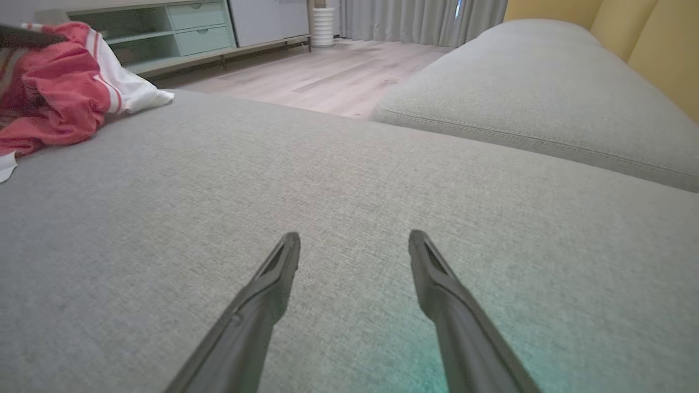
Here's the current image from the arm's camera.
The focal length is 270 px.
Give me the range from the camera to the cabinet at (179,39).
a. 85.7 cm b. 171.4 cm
b
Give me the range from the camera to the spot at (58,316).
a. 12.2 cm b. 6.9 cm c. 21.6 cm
a
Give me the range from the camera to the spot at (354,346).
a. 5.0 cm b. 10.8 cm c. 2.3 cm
b
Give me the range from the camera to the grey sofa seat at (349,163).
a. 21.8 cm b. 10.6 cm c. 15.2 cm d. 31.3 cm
a
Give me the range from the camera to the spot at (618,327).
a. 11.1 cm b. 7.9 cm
a
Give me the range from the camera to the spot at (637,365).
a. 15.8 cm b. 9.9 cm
b
